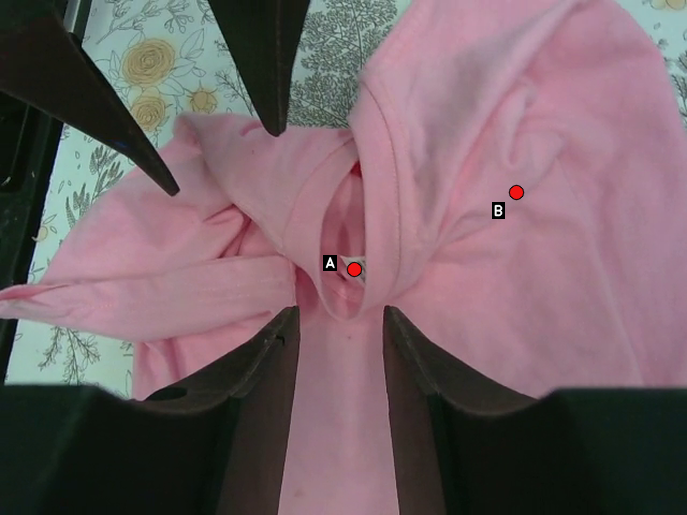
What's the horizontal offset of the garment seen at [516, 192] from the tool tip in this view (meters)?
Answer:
Right 0.079 m.
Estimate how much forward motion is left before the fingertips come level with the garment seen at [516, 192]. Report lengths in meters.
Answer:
0.065 m.
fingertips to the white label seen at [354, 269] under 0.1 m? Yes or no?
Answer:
Yes.
